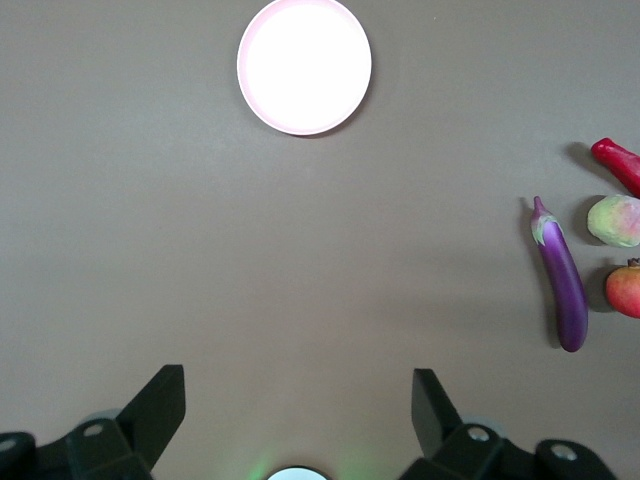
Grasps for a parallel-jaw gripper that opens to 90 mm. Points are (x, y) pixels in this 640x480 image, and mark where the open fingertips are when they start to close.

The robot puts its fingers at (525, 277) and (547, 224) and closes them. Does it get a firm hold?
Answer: No

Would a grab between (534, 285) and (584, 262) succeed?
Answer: Yes

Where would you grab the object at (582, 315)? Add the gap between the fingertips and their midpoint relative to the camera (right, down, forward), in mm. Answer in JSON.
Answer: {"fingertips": [[541, 278], [577, 267]], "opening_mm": 57, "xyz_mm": [368, 45, 600]}

